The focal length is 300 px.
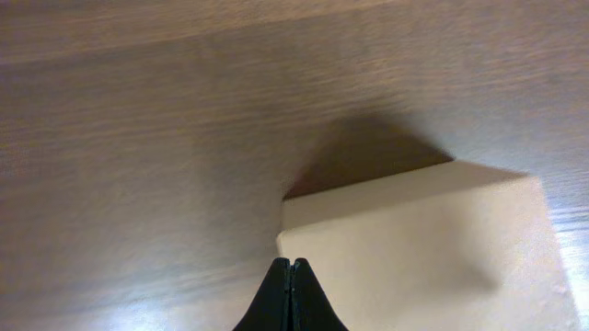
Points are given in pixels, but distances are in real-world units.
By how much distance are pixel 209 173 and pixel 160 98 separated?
89 millimetres

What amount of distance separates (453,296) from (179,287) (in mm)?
271

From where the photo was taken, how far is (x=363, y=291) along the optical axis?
0.724ft

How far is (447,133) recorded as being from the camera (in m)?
0.311

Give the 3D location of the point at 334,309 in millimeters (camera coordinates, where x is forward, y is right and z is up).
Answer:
(221, 29, -106)

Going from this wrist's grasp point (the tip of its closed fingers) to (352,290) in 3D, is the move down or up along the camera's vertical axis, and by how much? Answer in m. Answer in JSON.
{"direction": "down", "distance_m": 0.058}

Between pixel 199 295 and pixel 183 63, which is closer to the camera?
pixel 183 63

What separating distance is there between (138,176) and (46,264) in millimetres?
143

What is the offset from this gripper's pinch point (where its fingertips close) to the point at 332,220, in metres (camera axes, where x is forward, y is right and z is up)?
(0.126, 0.028, -0.006)

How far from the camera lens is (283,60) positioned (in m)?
0.296

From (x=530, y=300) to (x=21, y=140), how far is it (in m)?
0.483

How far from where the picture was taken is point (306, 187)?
0.315 m

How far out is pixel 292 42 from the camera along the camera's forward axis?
293 millimetres

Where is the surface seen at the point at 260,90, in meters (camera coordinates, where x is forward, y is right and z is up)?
(0.299, -0.035, 0.076)

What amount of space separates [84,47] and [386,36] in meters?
0.297

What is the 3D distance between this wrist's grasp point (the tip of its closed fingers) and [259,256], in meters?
0.241

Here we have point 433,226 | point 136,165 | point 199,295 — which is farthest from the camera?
point 199,295

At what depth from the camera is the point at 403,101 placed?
0.305 meters

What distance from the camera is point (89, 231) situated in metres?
0.316

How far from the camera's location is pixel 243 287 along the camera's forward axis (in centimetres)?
33.0

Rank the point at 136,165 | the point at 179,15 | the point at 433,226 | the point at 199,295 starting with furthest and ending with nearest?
the point at 199,295
the point at 136,165
the point at 179,15
the point at 433,226

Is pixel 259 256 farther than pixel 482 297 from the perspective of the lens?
Yes

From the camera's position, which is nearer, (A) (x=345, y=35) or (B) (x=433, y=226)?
(B) (x=433, y=226)

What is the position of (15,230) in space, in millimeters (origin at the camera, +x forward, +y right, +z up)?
(314, -297, -68)

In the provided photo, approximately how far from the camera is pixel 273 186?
1.031 ft

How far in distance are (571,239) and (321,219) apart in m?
0.310

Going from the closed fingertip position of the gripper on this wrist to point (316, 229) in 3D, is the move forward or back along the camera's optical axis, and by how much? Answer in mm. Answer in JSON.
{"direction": "forward", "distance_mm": 121}
